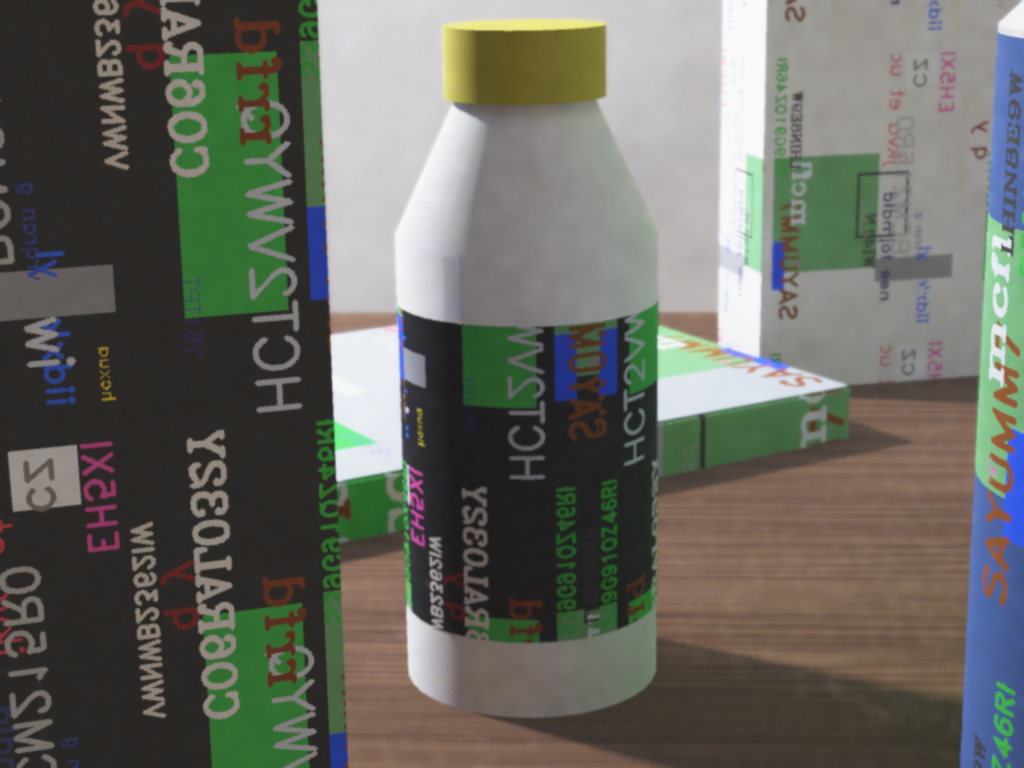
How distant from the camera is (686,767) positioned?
32.6 centimetres

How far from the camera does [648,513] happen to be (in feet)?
1.15

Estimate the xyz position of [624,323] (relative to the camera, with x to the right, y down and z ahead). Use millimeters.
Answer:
(20, -11, 335)

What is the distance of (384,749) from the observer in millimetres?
335

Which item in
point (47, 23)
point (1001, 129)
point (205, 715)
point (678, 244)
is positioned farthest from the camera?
point (678, 244)

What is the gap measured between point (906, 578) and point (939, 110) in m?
0.20

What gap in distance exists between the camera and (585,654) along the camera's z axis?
1.135 ft

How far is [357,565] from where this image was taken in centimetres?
42.8

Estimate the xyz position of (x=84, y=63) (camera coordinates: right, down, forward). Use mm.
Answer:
(-42, -32, 184)

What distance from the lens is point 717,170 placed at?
80.4 cm

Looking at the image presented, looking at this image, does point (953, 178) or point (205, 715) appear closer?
point (205, 715)

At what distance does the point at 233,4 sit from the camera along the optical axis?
0.19m

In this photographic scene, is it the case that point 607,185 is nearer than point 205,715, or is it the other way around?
point 205,715

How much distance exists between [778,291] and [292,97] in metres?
0.39

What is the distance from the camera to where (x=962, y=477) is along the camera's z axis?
48.6 centimetres

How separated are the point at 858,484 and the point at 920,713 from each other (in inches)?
5.51

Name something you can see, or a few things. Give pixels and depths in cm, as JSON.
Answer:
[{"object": "bottle", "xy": [528, 385], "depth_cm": 33.1}]

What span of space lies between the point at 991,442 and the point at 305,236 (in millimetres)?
119
